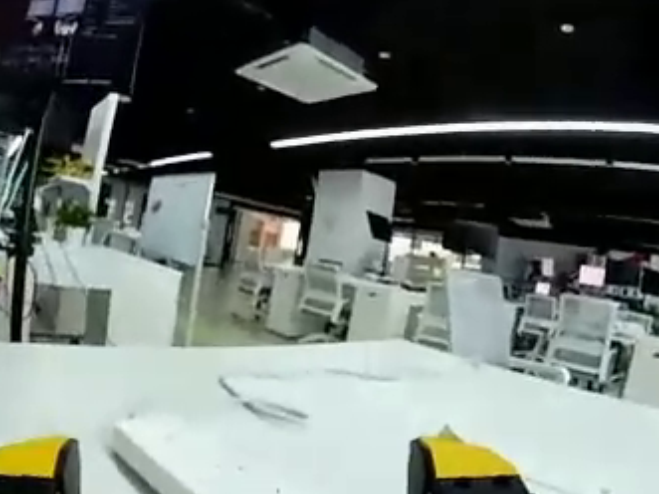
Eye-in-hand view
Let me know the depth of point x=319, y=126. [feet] 16.4 feet
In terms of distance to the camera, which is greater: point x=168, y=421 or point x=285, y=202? point x=285, y=202
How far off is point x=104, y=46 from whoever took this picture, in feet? 2.5 feet
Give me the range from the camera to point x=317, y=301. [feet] 13.9 feet
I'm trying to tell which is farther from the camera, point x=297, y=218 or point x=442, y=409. point x=297, y=218
